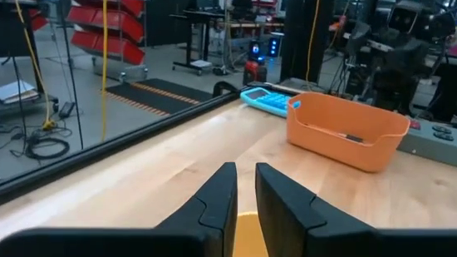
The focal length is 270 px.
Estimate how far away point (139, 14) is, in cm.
357.4
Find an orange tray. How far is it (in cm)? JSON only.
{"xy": [351, 130], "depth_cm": 54.9}
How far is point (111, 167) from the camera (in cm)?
39.9
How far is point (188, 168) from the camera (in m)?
0.42
